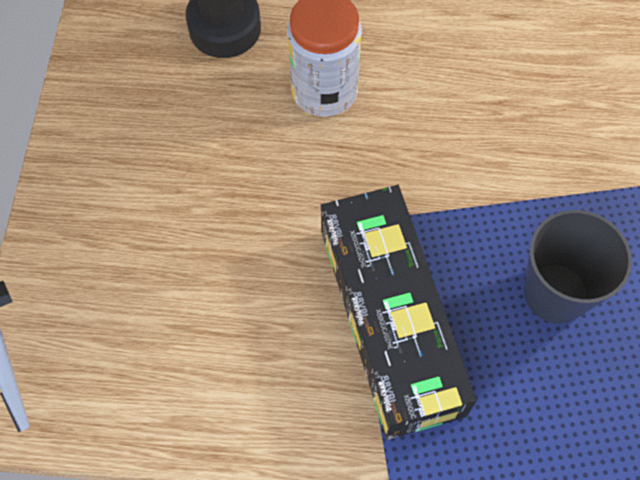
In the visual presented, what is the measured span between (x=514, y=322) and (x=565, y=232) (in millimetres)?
98

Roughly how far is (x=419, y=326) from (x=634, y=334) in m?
0.217

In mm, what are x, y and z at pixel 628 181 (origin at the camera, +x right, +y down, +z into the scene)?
(313, -59, 908)

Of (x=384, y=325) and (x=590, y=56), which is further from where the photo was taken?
(x=590, y=56)

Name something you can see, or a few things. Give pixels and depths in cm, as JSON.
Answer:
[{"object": "jar", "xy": [324, 55], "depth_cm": 84.5}]

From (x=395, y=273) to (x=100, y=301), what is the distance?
28.6 centimetres

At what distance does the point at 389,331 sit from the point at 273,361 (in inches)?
4.80

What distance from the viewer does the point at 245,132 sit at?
93.5 cm

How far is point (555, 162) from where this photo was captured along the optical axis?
0.918 metres

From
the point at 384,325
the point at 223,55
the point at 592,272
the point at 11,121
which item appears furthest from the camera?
the point at 11,121

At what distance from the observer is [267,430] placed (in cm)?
80.6

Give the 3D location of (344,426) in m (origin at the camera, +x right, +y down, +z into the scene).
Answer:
(0.022, 0.168, 0.807)

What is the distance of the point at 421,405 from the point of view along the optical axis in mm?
751

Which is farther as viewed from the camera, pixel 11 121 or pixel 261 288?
pixel 11 121

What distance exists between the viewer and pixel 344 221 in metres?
0.822

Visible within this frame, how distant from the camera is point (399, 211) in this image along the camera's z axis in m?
0.826

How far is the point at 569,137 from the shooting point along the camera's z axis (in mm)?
930

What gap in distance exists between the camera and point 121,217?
0.895 metres
